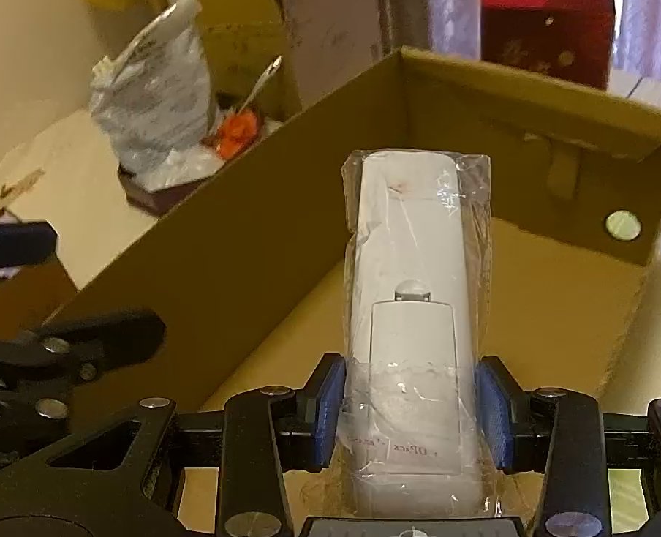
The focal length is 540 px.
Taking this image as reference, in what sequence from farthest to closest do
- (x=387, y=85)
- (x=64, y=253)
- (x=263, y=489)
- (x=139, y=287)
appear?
(x=64, y=253), (x=387, y=85), (x=139, y=287), (x=263, y=489)

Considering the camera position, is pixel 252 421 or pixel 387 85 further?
pixel 387 85

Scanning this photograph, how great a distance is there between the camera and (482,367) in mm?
126

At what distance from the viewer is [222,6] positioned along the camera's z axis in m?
0.988

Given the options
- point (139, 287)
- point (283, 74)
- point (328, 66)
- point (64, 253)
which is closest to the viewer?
point (139, 287)

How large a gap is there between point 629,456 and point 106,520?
0.267 ft

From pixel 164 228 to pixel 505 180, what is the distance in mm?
238

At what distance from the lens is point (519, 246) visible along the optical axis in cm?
38.0

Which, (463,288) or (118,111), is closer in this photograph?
(463,288)

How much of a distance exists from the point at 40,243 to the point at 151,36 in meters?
0.839

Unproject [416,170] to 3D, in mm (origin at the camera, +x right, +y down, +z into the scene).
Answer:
(30, -34, 188)

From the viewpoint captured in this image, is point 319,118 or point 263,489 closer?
point 263,489

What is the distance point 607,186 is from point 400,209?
0.696 ft

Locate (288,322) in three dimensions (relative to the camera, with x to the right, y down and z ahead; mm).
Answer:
(-29, 36, 368)

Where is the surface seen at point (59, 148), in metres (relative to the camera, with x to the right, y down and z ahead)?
(-0.706, -0.291, 1.262)

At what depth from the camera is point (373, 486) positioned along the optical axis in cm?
12.2

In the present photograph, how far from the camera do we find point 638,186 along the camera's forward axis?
0.988 ft

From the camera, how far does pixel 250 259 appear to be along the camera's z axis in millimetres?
323

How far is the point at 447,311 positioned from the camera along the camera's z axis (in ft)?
0.488

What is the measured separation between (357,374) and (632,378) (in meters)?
0.233

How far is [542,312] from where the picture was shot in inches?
13.24

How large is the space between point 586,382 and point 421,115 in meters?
0.220

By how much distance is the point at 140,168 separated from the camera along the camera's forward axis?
97.9 cm
